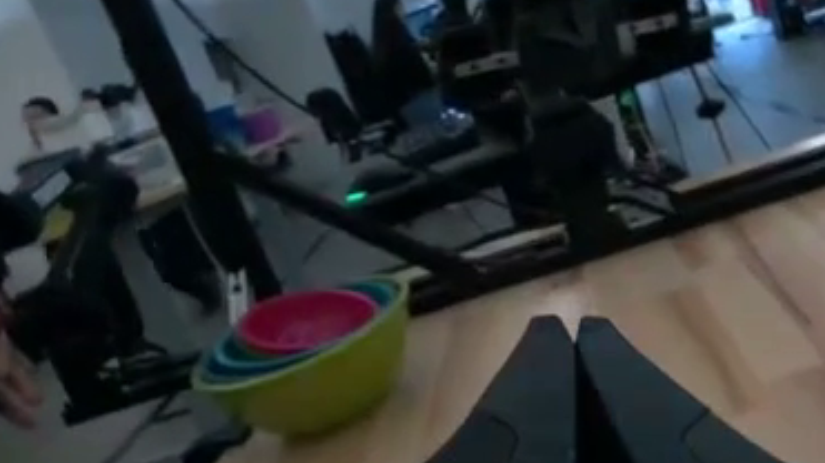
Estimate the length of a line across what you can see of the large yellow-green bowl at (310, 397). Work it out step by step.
True size ≈ 14.1 cm
Opposite edges: (235, 414), (405, 326)
Apparent size = √((405 - 235)² + (414 - 326)²) = 191 px
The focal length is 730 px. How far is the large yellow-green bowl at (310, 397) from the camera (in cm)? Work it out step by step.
Distance from the camera = focal length · true size / apparent size = 730 · 14.1 / 191 = 53.9 cm
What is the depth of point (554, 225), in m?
0.85
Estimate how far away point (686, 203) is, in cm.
75.9
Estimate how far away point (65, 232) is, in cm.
82.3
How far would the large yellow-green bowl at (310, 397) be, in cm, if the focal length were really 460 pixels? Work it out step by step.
Distance from the camera = focal length · true size / apparent size = 460 · 14.1 / 191 = 34.0 cm
